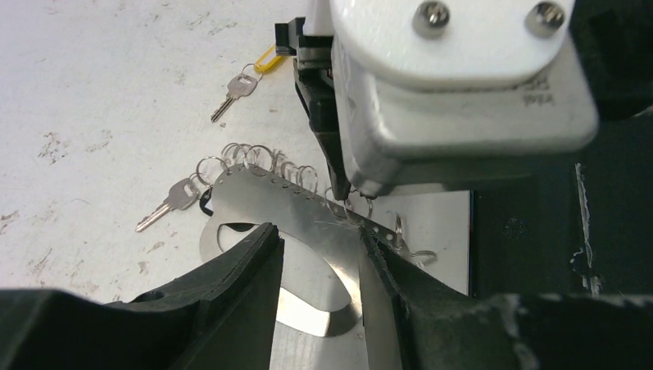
Input: i need the depth for the yellow-tagged key near <244, 83>
Output: Roughly 311 millimeters from the viewpoint.
Input: Which one is less deep in the scene, point <478, 267> or point <55, 168>?
Output: Looks like point <478, 267>.
Input: How far from the camera would you say point <260, 335> is?
Output: I'd say 108 millimeters.
Input: Quick one: depth of point <99, 153>?
Output: About 300 millimeters.
